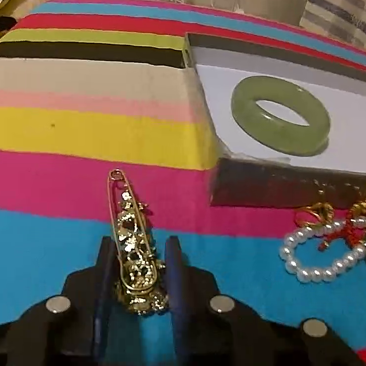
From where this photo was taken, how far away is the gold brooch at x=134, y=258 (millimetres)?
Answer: Approximately 126 mm.
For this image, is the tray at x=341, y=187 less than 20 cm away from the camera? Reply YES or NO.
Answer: YES
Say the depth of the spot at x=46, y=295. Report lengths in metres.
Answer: Approximately 0.111 m.
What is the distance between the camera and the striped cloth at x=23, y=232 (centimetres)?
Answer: About 12.9 cm from the camera.
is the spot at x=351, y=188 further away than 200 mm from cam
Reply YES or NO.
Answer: NO
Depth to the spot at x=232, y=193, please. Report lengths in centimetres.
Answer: I'd estimate 15.5 cm.
